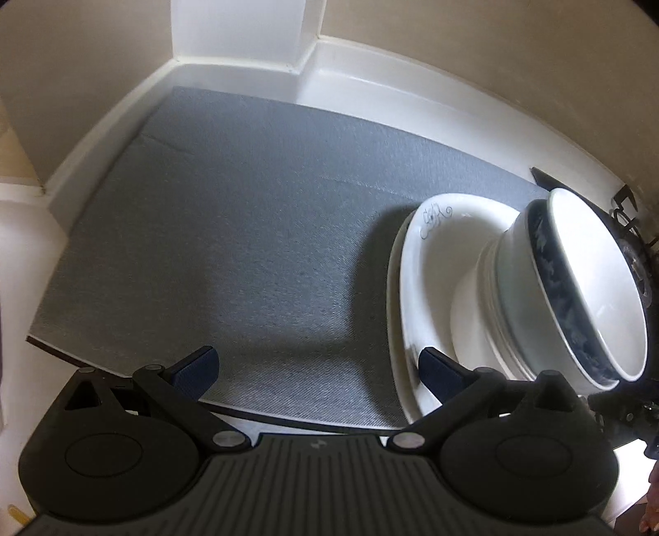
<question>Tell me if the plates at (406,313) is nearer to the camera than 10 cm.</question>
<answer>No</answer>
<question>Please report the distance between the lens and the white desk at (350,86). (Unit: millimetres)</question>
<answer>360 mm</answer>
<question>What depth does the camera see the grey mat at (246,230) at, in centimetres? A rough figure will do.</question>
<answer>22 cm</answer>
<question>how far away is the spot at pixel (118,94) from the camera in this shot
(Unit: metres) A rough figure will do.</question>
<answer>0.20 m</answer>
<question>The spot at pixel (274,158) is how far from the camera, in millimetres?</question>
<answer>259 mm</answer>
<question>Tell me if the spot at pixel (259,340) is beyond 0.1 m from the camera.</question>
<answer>Yes</answer>
